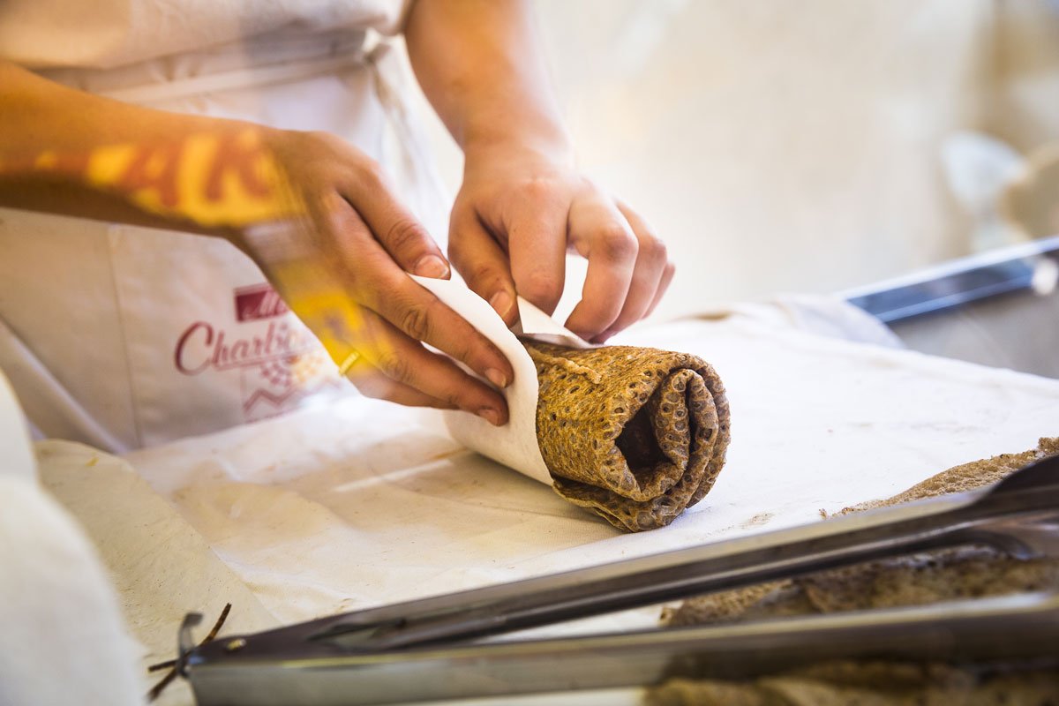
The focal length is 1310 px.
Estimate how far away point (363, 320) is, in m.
0.512
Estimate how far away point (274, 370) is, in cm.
63.8
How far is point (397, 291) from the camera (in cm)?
49.0
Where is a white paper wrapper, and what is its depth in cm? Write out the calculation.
Pixel: (522, 387)
Opposite edges: (461, 281), (522, 472)
Apparent size = sqrt((522 - 461)^2 + (472 - 281)^2) = 201 px
Real size ≈ 7.5 cm
Distance = focal length * real size / apparent size = 1310 * 7.5 / 201 = 48.9 cm
